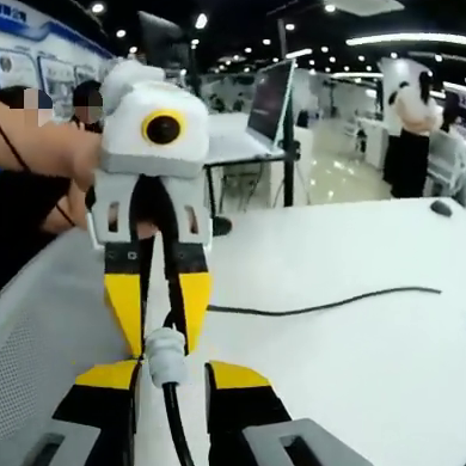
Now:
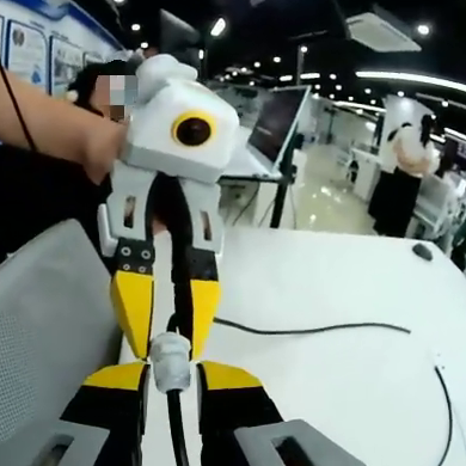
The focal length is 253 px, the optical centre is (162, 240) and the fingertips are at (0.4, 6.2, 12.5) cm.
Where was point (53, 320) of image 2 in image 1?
[67, 327]
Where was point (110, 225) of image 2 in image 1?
[96, 232]
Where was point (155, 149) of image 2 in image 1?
[131, 153]
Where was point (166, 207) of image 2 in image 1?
[151, 207]
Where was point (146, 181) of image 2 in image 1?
[128, 185]
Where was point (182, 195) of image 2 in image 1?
[165, 193]
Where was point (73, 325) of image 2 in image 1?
[88, 330]
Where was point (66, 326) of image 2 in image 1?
[81, 332]
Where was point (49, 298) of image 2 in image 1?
[61, 305]
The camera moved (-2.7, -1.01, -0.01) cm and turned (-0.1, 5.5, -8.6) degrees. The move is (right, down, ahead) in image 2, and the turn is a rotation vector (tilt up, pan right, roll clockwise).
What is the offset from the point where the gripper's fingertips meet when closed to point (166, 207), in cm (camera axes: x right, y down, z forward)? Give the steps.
Match in image 1: (151, 207)
Lens distortion: small
With the camera's turn undone = (151, 207) rotated by (0.1, -5.5, 8.6) degrees = (132, 203)
Disparity in x = 132 - 166 = -34 px
Pixels from centre = 132 - 162 = -30 px
Depth = (focal length × move right - pixels from centre × move ahead) / disparity = (253 × (-2.7) - (-30) × (-0.01)) / (-34) = (-683.1 - 0.3) / (-34) = -683.4 / (-34) = 20.1 cm
Right of the camera = (x - centre x) × depth / focal length = (166 - 162) × 20.1 / 253 = 0.3 cm
Down from the camera = (y - centre y) × depth / focal length = (207 - 240) × 20.1 / 253 = -2.6 cm
From the fingertips = (right, down, depth) - fingertips = (0.3, -2.6, 20.1) - (0.4, 6.2, 12.5) = (-0.1, -8.8, 7.6) cm
Between the fingers? no
